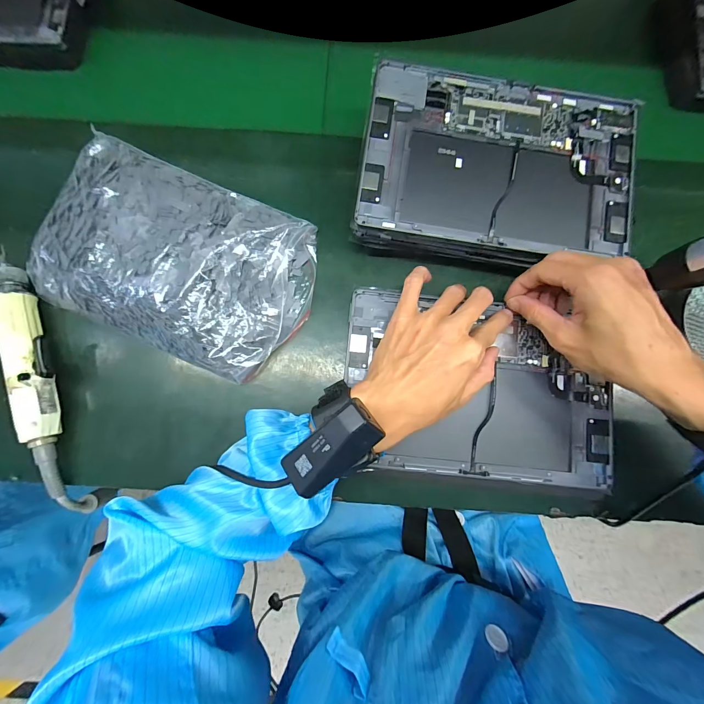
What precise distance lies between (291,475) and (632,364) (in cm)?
25.2

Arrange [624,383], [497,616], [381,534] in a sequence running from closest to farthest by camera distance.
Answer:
[624,383] < [497,616] < [381,534]

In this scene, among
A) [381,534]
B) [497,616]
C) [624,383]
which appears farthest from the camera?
[381,534]

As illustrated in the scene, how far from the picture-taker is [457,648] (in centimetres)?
23.1

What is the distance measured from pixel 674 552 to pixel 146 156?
1769mm

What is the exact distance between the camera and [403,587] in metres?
0.304

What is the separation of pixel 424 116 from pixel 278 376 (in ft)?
0.951

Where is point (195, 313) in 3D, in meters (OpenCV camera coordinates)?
(-0.151, -0.037, 0.314)

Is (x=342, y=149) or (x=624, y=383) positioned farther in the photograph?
(x=342, y=149)

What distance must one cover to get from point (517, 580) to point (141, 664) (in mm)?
409

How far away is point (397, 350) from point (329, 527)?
346 millimetres

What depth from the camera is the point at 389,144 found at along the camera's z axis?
0.307 metres

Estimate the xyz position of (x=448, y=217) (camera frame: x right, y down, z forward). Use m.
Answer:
(0.091, -0.126, 0.306)

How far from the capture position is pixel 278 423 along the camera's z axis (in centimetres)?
26.2

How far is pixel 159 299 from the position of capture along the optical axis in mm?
313

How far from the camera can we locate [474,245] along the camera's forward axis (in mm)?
300

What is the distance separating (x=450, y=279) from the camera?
34.8cm

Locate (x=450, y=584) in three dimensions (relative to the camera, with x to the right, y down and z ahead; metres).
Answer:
(0.096, 0.227, 0.321)

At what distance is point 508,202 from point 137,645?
42.7 cm

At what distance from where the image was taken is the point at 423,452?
12.10 inches

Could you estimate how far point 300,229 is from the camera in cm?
34.3

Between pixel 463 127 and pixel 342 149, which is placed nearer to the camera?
pixel 463 127

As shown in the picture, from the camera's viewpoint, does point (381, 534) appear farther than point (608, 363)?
Yes
